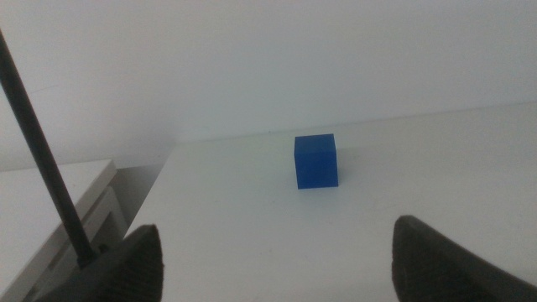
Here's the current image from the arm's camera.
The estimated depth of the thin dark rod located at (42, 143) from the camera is 42.1 cm.
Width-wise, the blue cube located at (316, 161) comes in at 4.9 cm.
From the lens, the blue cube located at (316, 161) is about 45.6 cm away.
